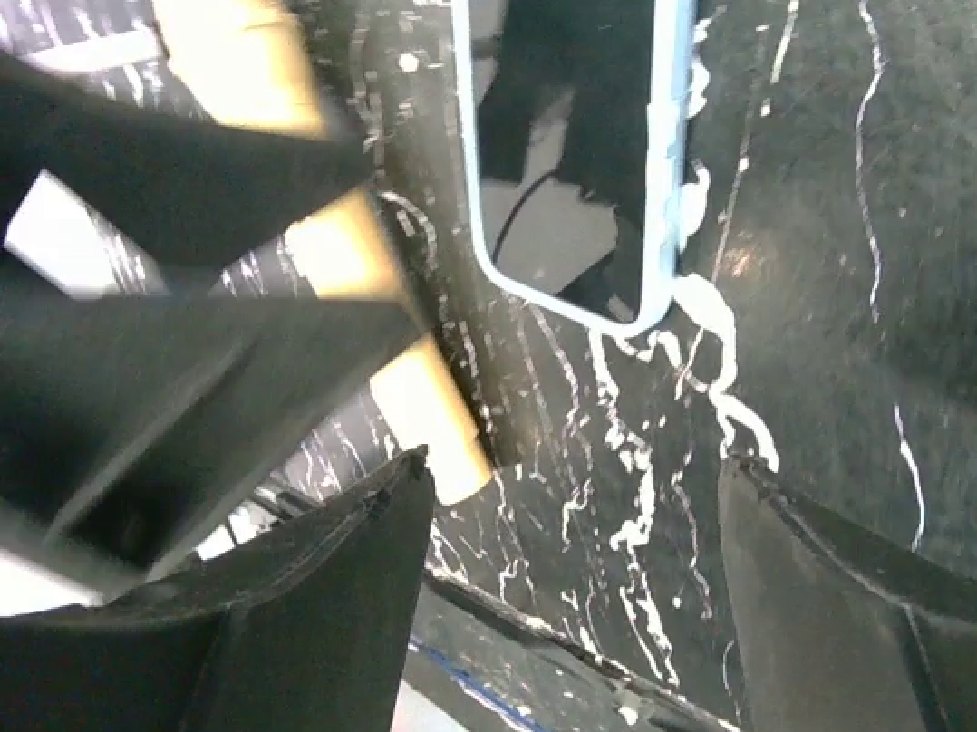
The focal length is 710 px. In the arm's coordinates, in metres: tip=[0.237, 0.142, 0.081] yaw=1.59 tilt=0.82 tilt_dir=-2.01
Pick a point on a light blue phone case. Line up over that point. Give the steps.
Light blue phone case: pixel (671, 111)
Spot straight below the gripper: (758, 347)
Offset right in the picture ≈ -0.027 m
Offset up in the picture ≈ 0.060 m
Picture right, in the arm's axes = (cos(yaw), sin(yaw)) = (cos(1.59), sin(1.59)) = (-0.019, 1.000)
Picture up, in the arm's axes = (-sin(yaw), cos(yaw)) = (-1.000, -0.019)
Move = offset right × picture right + offset up × picture up = -0.027 × (-0.019, 1.000) + 0.060 × (-1.000, -0.019) = (-0.059, -0.028) m
Goal = tip + move = (0.237, 0.142) + (-0.059, -0.028) = (0.178, 0.114) m
Length of the move = √((-0.059)² + (-0.028)²) = 0.065 m
Lined up already (within 0.02 m)? 0.065 ≥ 0.02, so no
